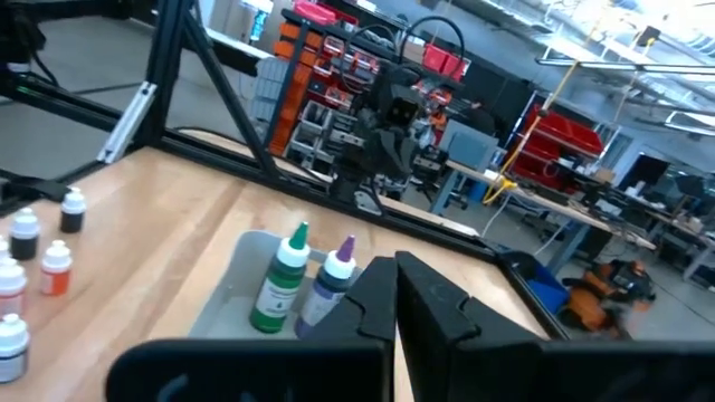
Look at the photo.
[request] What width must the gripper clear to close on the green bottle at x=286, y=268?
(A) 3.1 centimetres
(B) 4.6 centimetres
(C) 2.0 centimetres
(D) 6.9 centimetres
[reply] A
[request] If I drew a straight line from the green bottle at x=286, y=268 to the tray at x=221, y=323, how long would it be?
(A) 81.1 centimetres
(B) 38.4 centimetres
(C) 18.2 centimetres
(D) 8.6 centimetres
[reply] D
